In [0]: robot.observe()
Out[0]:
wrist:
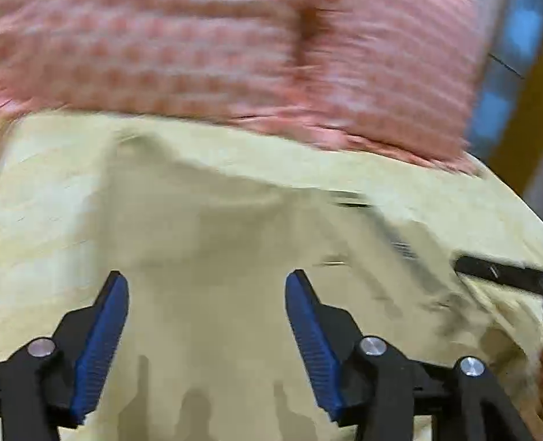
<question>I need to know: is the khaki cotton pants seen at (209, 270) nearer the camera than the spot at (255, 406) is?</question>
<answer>No</answer>
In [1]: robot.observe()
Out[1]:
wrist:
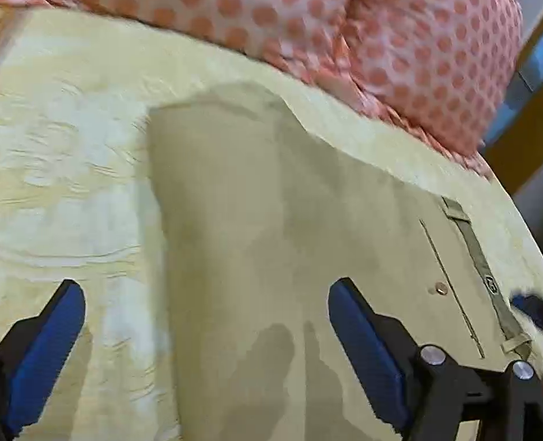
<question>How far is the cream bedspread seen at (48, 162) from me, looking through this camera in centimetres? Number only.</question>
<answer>16</answer>
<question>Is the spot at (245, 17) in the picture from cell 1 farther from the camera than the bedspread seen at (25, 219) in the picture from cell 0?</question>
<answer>Yes</answer>
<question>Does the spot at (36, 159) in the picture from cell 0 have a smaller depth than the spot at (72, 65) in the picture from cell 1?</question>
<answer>No</answer>
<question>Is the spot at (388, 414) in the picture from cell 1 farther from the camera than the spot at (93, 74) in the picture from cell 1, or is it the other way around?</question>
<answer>spot at (93, 74) in the picture from cell 1</answer>
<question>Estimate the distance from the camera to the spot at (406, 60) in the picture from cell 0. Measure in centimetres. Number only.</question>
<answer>52</answer>
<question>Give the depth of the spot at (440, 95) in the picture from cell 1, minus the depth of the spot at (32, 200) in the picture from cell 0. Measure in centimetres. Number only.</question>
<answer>26</answer>
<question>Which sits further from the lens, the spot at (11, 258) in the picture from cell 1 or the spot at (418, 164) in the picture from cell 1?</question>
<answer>spot at (418, 164) in the picture from cell 1</answer>
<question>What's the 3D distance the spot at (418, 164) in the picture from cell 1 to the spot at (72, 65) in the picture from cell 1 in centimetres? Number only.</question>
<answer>43</answer>
